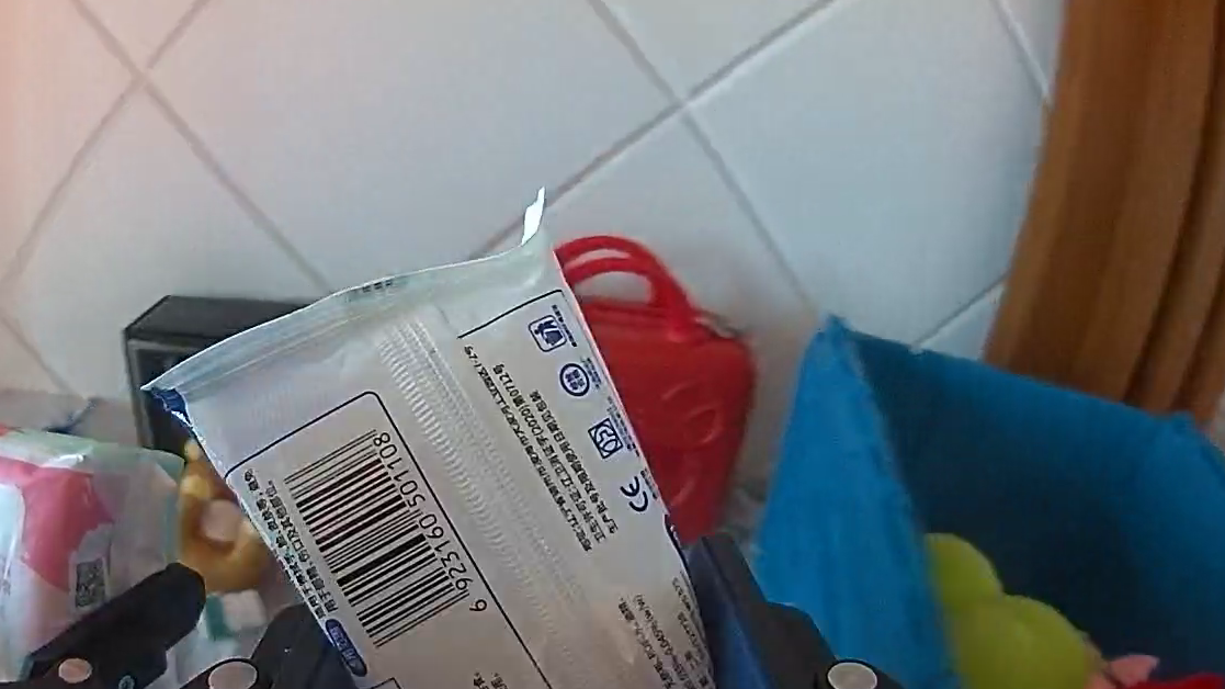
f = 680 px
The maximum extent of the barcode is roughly 29 millimetres.
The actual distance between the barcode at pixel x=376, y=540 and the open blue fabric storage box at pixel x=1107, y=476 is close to 661 millimetres.
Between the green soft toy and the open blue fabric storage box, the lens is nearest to the green soft toy.
